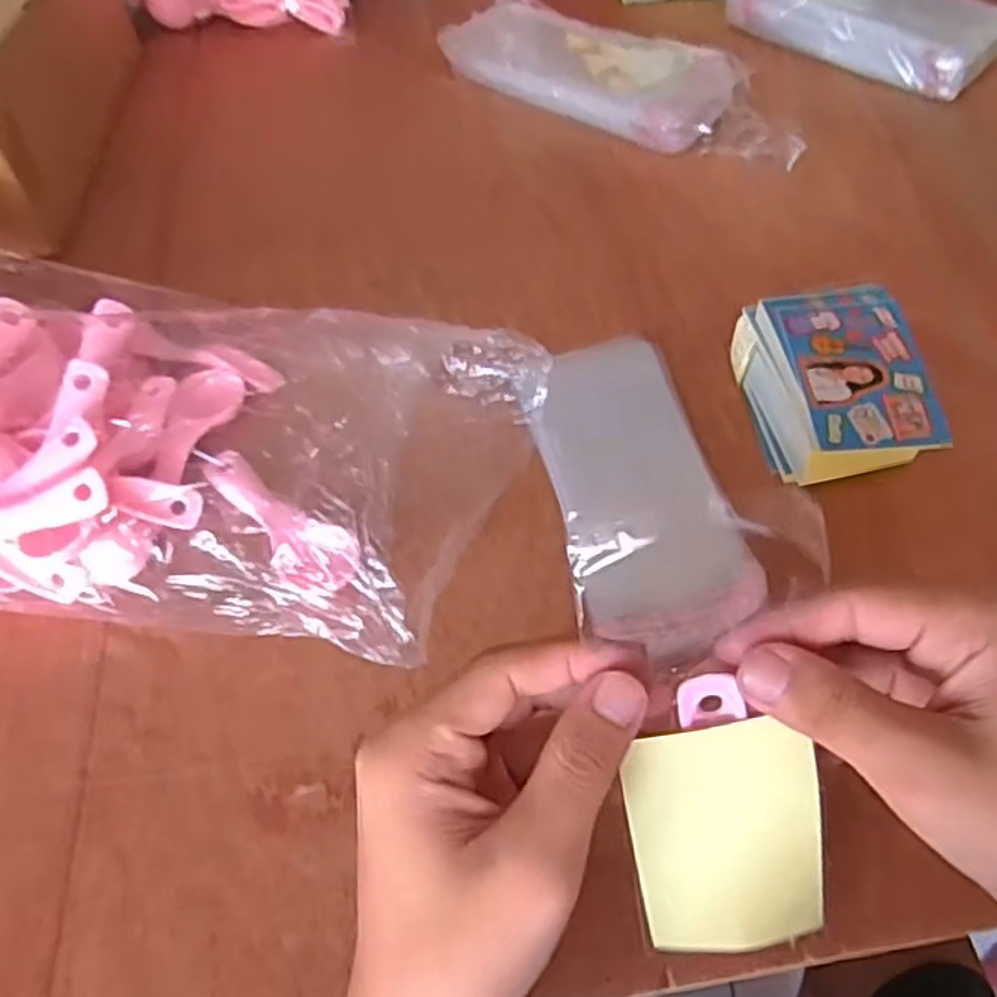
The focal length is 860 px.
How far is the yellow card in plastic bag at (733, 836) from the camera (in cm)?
28.6
